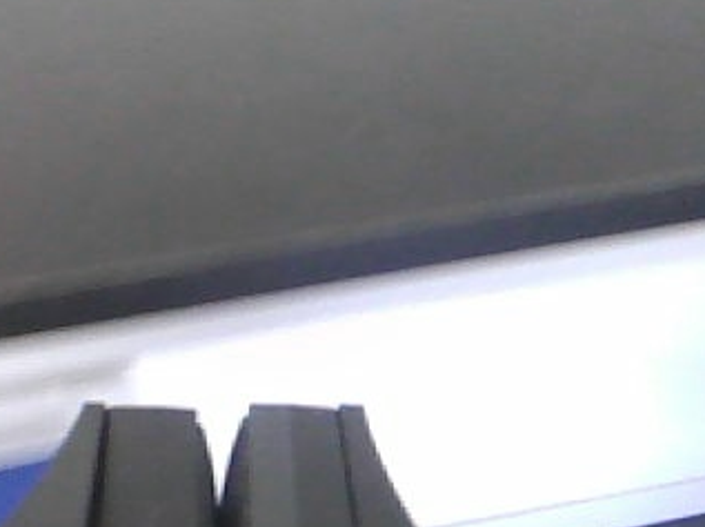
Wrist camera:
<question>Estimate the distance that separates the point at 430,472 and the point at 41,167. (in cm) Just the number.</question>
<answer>78.1</answer>
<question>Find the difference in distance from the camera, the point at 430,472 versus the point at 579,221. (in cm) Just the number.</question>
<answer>73.5</answer>
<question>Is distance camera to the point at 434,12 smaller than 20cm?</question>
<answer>No</answer>
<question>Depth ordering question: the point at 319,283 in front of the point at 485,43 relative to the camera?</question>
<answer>Yes</answer>
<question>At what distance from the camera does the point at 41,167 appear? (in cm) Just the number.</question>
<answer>39.9</answer>
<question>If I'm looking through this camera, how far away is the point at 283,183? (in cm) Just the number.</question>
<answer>38.9</answer>
